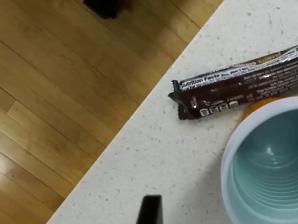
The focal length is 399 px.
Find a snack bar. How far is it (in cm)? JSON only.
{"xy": [248, 80], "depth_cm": 31.9}
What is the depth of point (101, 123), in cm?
117.9
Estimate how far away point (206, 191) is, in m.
0.376
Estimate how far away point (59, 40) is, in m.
1.110
